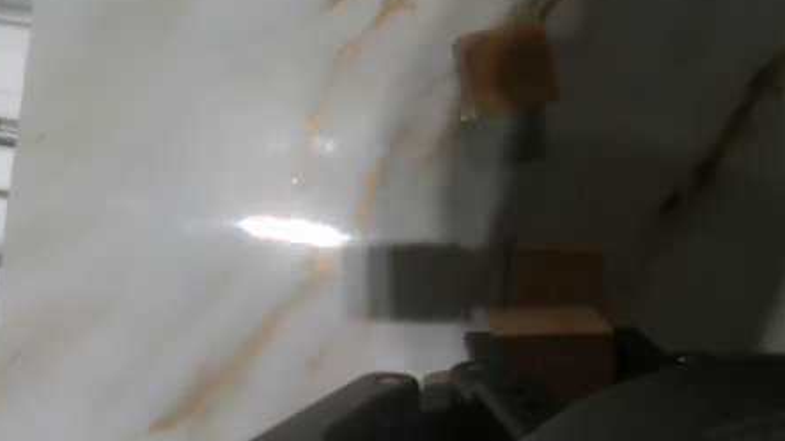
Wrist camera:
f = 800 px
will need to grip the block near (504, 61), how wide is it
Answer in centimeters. ~3.1 cm.
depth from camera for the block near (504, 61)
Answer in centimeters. ~27.7 cm.
